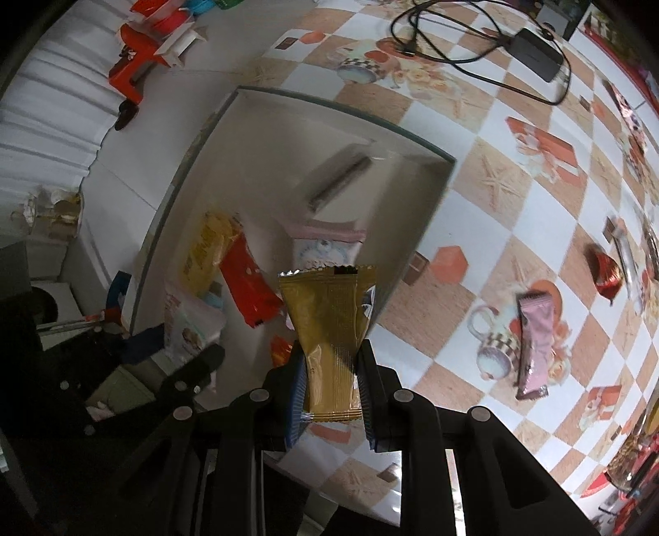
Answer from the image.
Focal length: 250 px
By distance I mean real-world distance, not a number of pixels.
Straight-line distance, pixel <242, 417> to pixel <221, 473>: 2.0 cm.
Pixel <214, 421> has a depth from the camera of 6.1 cm.
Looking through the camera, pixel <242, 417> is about 6.1 cm away.
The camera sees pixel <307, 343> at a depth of 10.1 cm.
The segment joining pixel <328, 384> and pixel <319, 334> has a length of 2.2 cm.
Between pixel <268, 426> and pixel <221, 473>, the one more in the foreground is pixel <221, 473>.
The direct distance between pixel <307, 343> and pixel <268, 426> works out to 4.2 cm.
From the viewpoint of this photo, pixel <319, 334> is 10.1 cm away.
